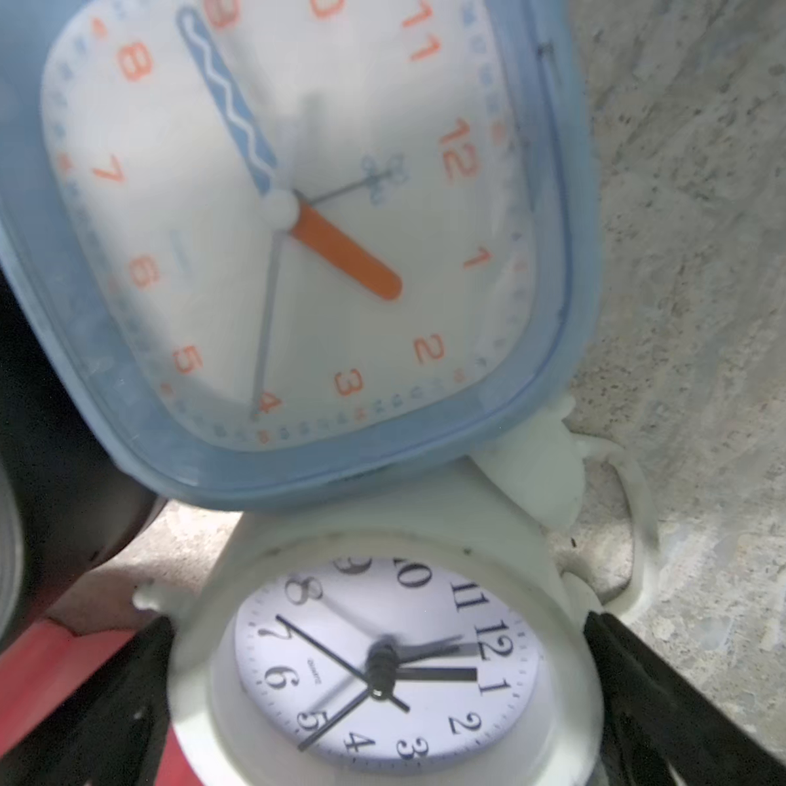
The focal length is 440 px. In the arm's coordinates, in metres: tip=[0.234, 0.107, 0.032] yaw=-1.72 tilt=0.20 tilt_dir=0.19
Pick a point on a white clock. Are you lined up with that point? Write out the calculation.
White clock: pixel (383, 653)
Where the gripper would land: (374, 640)
Offset right in the image ≈ 0.002 m
Offset up in the image ≈ 0.005 m (as if seen from straight overhead; perspective puts the point's pixel below the landing spot)
Image right, in the arm's axes = (cos(yaw), sin(yaw)) = (cos(-1.72), sin(-1.72)) = (-0.149, -0.989)
Image up, in the arm's axes = (-sin(yaw), cos(yaw)) = (0.989, -0.149)
Move = offset right × image right + offset up × image up = 0.002 × (-0.149, -0.989) + 0.005 × (0.989, -0.149) = (0.005, -0.003) m
Target = tip + move = (0.234, 0.107) + (0.005, -0.003) = (0.239, 0.104) m
Length of the move = √(0.005² + (-0.003)²) = 0.006 m
Lined up (within 0.02 m)? 0.006 < 0.02, so yes
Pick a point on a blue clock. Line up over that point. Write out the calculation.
Blue clock: pixel (283, 198)
Where the gripper would land: (374, 640)
Offset right in the image ≈ -0.018 m
Offset up in the image ≈ 0.084 m
Image right, in the arm's axes = (cos(yaw), sin(yaw)) = (cos(-1.72), sin(-1.72)) = (-0.149, -0.989)
Image up, in the arm's axes = (-sin(yaw), cos(yaw)) = (0.989, -0.149)
Move = offset right × image right + offset up × image up = -0.018 × (-0.149, -0.989) + 0.084 × (0.989, -0.149) = (0.086, 0.005) m
Target = tip + move = (0.234, 0.107) + (0.086, 0.005) = (0.320, 0.112) m
Length of the move = √(0.086² + 0.005²) = 0.086 m
Lined up already (within 0.02 m)? 0.086 ≥ 0.02, so no
